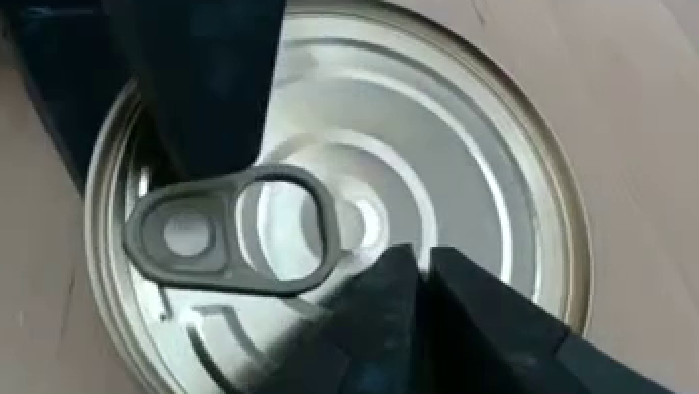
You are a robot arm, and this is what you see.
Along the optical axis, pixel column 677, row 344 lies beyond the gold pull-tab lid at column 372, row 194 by 2 cm.
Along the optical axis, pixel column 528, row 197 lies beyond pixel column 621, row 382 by 5 cm.
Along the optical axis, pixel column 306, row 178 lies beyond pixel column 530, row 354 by 4 cm.
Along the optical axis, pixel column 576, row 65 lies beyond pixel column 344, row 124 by 6 cm.
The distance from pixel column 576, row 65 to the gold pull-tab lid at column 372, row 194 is 9 cm.
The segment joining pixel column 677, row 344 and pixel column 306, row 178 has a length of 9 cm.
